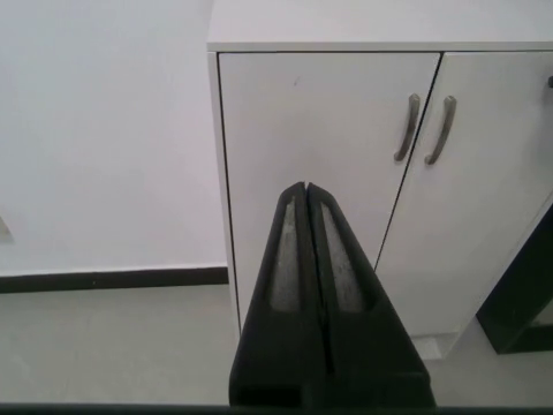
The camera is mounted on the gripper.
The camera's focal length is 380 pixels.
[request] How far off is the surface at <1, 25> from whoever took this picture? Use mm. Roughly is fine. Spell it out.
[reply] five hundred fifty-eight millimetres
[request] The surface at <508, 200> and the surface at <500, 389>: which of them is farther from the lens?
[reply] the surface at <500, 389>
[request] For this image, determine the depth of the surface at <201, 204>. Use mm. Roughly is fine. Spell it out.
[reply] eight hundred thirteen millimetres
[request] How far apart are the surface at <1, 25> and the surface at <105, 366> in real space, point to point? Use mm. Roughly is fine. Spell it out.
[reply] six hundred eighty-four millimetres
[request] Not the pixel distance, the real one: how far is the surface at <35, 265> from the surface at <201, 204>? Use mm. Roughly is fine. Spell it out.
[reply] four hundred fifty-one millimetres
